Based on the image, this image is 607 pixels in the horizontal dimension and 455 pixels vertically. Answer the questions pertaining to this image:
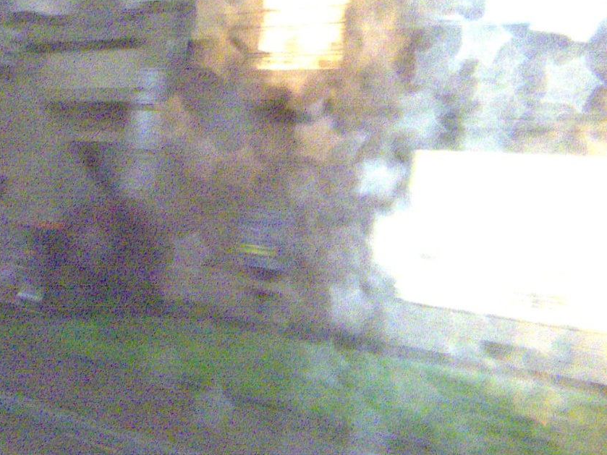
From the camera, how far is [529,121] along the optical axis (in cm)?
1070

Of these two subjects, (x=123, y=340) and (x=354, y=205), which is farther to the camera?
(x=354, y=205)

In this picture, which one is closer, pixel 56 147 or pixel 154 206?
pixel 154 206

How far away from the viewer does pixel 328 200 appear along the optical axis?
1263 centimetres

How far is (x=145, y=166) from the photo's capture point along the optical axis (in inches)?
556

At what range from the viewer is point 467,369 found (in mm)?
9245

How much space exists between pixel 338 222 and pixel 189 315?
3.01 meters

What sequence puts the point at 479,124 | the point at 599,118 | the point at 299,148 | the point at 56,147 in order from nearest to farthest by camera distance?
the point at 599,118
the point at 479,124
the point at 299,148
the point at 56,147

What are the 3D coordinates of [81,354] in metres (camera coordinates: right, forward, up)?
(-2.37, 7.34, -1.30)

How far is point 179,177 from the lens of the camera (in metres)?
14.1

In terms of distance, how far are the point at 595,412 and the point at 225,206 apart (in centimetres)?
783

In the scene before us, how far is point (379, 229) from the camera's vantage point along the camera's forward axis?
40.0 ft

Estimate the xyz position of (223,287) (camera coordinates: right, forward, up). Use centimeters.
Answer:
(-151, 1334, -108)

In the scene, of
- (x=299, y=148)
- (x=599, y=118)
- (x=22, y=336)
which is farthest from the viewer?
(x=299, y=148)

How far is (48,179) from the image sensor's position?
16.0 metres

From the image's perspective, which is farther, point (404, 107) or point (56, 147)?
point (56, 147)

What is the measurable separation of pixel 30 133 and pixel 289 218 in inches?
275

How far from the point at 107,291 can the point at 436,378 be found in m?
6.29

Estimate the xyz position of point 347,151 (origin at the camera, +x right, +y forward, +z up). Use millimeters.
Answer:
(729, 12519, 1255)

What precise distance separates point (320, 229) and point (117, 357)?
599 centimetres

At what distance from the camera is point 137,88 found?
567 inches

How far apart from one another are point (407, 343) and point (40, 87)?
386 inches

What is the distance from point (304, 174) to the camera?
42.3 ft
